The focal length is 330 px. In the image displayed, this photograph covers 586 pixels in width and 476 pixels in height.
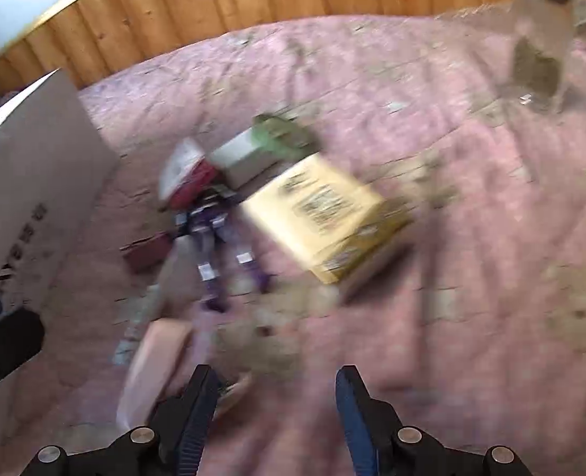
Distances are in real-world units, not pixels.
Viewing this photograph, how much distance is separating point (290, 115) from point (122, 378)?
0.240 meters

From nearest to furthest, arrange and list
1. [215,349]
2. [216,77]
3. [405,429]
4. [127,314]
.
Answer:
[405,429], [215,349], [127,314], [216,77]

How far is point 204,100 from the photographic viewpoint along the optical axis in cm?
33.4

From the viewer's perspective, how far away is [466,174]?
197 mm

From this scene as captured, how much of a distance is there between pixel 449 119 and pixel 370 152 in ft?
0.287

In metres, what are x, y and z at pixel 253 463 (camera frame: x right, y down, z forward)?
(-0.016, 0.095, 0.113)

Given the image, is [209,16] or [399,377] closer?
[399,377]

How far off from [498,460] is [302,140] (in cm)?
21.6

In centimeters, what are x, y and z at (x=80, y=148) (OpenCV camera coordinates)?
(-18.4, -8.7, 23.7)

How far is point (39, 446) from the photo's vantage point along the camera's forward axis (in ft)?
0.405

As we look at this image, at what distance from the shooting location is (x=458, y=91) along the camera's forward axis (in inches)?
10.52

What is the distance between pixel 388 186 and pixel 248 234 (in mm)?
92

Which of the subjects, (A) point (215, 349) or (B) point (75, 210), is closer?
(A) point (215, 349)

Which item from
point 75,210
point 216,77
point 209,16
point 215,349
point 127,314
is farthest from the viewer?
point 209,16

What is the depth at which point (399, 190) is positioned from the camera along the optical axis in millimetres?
196

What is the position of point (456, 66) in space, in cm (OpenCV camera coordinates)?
(18.7, -20.6, 30.6)

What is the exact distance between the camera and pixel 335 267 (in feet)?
0.466

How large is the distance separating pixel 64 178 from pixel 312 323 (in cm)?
23.1

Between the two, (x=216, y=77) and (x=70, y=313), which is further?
(x=216, y=77)

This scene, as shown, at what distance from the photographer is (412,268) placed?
160 mm

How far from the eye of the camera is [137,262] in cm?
19.2

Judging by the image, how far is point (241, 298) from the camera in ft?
0.549

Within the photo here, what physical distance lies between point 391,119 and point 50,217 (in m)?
0.285
